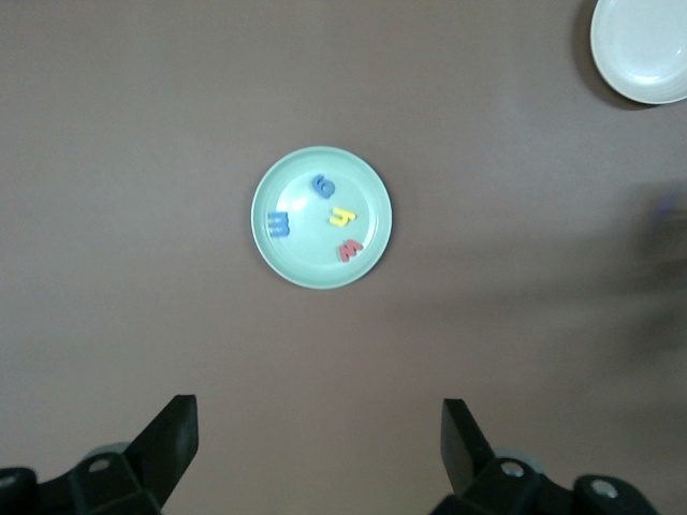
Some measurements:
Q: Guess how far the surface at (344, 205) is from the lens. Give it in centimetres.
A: 60.4 centimetres
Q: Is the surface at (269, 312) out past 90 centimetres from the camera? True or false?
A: false
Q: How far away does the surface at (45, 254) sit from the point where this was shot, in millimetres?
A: 617 millimetres
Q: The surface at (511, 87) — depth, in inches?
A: 23.4 inches
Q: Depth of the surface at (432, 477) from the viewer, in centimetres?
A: 66.1 centimetres
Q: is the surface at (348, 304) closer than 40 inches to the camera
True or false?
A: true
